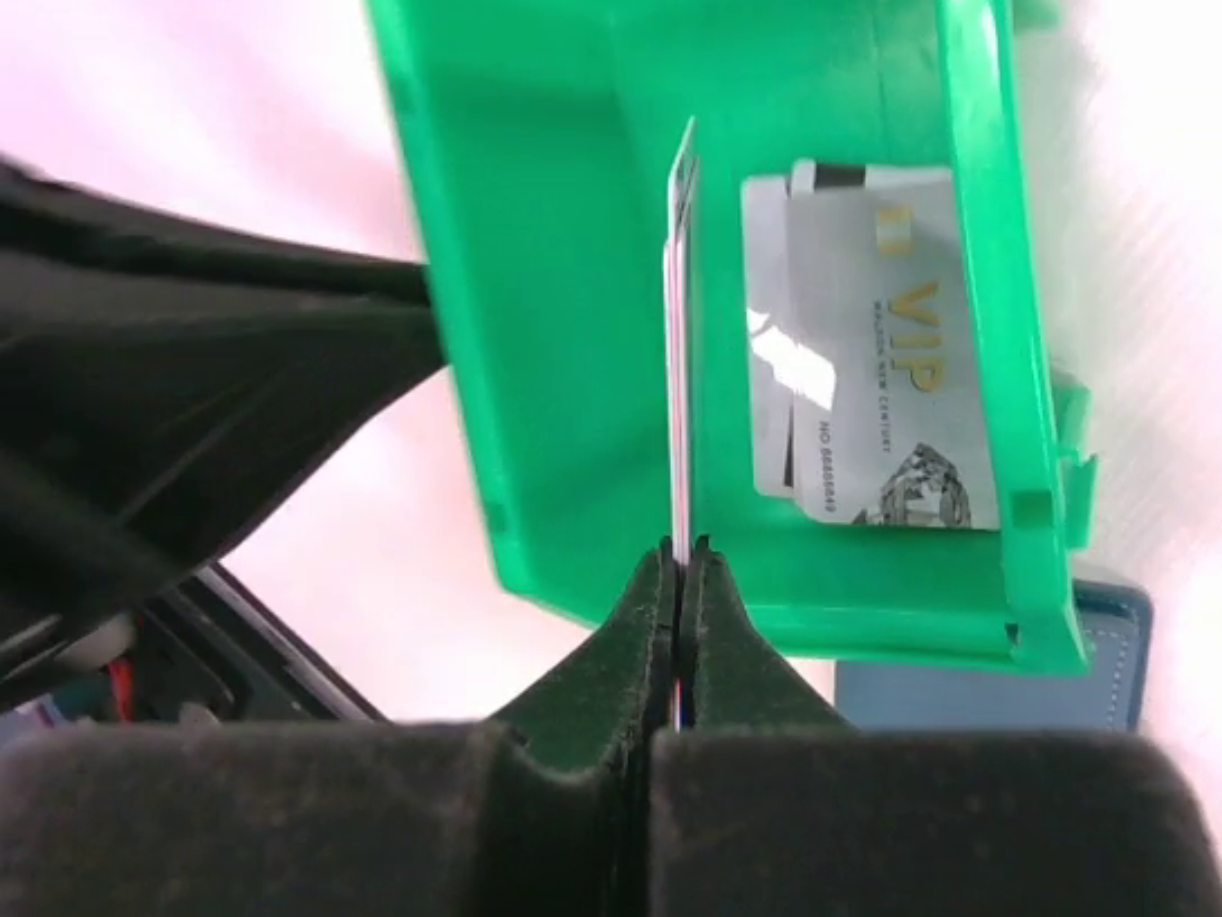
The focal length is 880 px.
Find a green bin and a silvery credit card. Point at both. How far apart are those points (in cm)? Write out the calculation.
Green bin: at (554, 45), depth ≈ 20.7 cm
Silvery credit card: at (889, 429), depth ≈ 22.8 cm
Difference in the image plane ≈ 12.2 cm
Depth difference = 22.8 − 20.7 = 2.1 cm
Total distance = √(difference in the image plane² + depth difference²) = √(12.2² + 2.1²) = 12.4 cm
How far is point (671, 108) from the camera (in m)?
0.228
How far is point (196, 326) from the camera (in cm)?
15.9
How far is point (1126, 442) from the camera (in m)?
0.208
